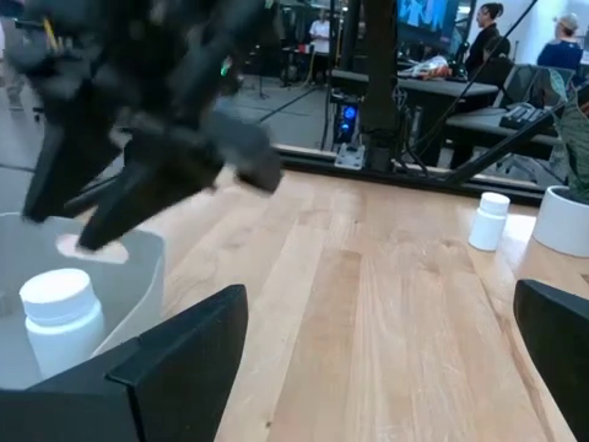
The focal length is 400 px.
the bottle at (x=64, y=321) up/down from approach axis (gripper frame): Down: 7.8 centimeters
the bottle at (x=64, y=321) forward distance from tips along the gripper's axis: 10.3 centimeters
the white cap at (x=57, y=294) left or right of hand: Left
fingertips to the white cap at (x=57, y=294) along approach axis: 11.0 centimeters
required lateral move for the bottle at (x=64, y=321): Left
